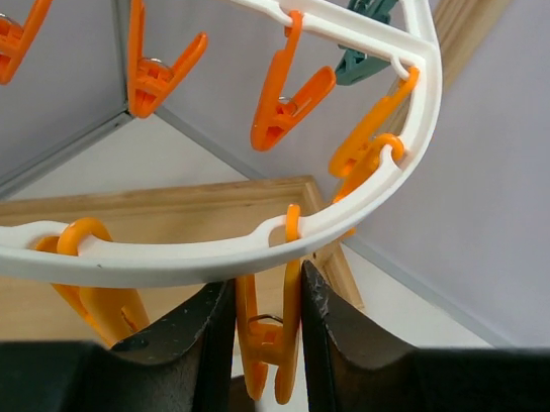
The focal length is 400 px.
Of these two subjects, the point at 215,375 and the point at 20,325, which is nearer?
the point at 215,375

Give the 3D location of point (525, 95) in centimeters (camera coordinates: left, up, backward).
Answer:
(-25.3, 11.2, -39.7)

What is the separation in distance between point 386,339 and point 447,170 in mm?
465

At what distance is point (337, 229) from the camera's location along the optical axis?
0.125 meters

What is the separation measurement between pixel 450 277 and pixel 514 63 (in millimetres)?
328

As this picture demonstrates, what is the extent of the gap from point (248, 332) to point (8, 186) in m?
0.602

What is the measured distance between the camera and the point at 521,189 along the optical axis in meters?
0.456

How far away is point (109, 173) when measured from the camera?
0.617 meters

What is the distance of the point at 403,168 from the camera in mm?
143

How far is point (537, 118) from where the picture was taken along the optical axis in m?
0.404

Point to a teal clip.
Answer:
[365, 62]

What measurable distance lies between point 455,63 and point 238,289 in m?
0.278

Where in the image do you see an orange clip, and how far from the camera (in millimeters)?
[269,357], 135 millimeters

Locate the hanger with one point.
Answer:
(198, 260)

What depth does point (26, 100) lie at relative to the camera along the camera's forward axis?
1.899ft

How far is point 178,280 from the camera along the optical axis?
105mm

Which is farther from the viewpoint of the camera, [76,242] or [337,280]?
[337,280]

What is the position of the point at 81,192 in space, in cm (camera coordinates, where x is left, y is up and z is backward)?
(28.6, 2.0, -58.5)

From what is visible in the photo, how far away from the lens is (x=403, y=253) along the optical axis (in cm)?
62.1

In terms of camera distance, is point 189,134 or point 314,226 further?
point 189,134
